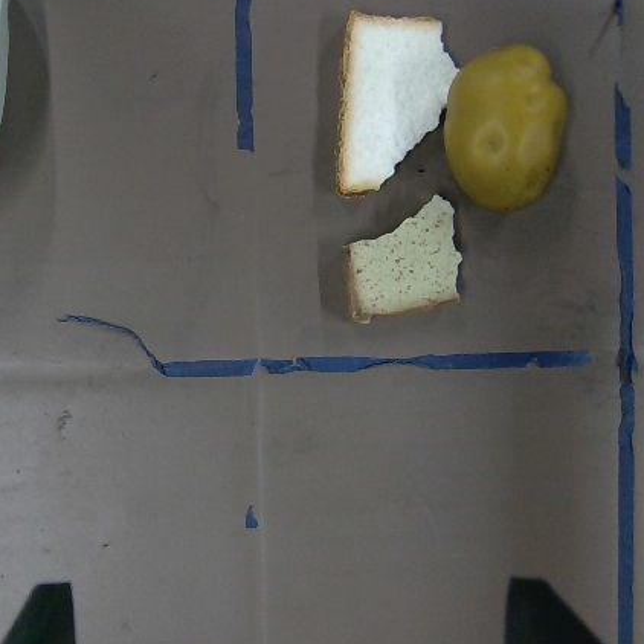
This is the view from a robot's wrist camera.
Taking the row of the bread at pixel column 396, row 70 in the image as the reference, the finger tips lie below it.
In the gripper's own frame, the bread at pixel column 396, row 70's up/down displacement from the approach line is 18.9cm up.
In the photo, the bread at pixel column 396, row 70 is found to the right of the gripper.
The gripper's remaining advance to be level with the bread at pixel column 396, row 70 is 28.5cm.
